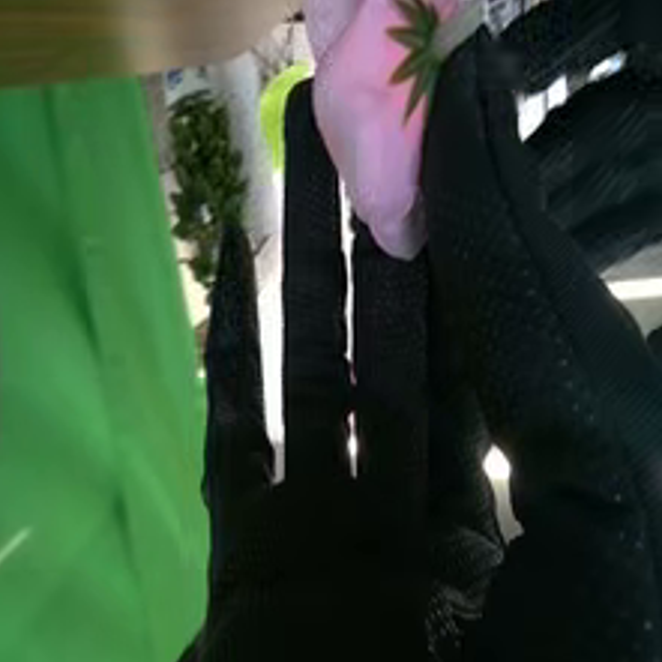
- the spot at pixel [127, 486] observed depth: 1.197 metres
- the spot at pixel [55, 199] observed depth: 0.998 metres
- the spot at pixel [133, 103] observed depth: 1.185 metres
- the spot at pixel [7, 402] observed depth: 0.938 metres
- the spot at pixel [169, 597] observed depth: 1.328 metres
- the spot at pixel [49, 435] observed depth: 1.017 metres
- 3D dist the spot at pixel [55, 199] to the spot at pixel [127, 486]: 0.572 metres
